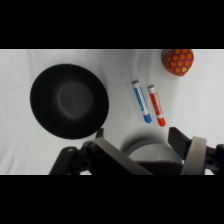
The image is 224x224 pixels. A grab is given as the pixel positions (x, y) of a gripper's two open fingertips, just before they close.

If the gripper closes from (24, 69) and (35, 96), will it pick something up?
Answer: No

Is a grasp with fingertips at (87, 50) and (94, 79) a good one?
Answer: No

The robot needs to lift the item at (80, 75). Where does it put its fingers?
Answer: [[52, 61], [63, 88]]

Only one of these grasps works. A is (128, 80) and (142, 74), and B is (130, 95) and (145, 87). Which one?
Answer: B

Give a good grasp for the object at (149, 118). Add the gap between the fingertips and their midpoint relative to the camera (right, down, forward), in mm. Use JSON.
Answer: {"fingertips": [[136, 109], [149, 103]], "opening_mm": 37, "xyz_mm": [86, -20, 340]}

